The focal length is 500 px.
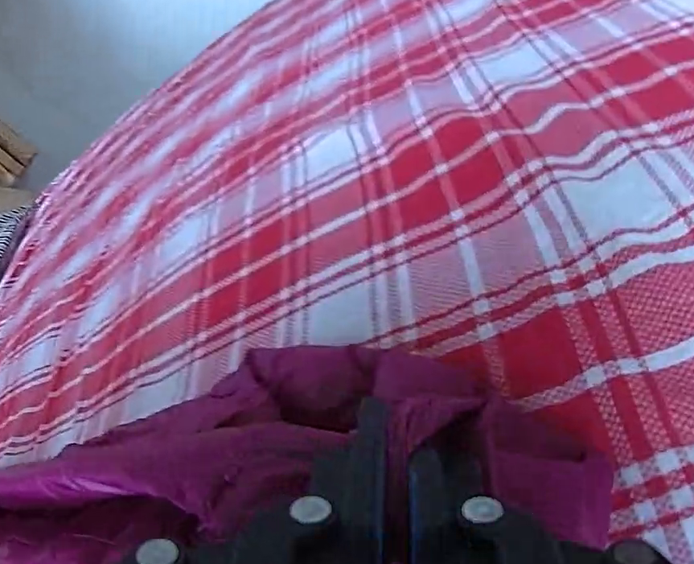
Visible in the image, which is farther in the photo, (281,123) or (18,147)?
(18,147)

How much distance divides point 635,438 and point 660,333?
4.3cm

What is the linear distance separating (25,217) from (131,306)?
1237mm

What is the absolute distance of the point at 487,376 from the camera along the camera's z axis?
203mm

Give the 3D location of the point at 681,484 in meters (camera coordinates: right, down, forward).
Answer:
(0.110, 0.068, 0.128)

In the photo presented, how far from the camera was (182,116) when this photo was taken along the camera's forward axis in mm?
817

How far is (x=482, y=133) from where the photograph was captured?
30.0cm

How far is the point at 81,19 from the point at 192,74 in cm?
120.9

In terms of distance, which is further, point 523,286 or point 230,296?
point 230,296

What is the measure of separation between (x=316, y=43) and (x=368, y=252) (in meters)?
0.457

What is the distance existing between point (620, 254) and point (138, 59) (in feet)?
7.124

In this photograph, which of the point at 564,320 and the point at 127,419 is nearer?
the point at 564,320

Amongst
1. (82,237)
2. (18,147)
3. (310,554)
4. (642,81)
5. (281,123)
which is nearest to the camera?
(310,554)

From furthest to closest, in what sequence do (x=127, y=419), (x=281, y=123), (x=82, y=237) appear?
1. (x=82, y=237)
2. (x=281, y=123)
3. (x=127, y=419)

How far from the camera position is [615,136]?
23.1 centimetres

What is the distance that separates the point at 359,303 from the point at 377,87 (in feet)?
0.789

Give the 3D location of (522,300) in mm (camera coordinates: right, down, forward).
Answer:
(78, 8, 213)

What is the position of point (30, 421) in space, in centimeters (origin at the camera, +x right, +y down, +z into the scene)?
(-37.2, 16.1, 47.9)

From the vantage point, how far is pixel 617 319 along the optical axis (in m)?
0.179

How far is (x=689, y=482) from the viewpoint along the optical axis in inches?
4.99

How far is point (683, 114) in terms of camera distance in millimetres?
211

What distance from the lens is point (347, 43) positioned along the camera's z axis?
55.8 centimetres

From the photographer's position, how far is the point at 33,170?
1909 mm
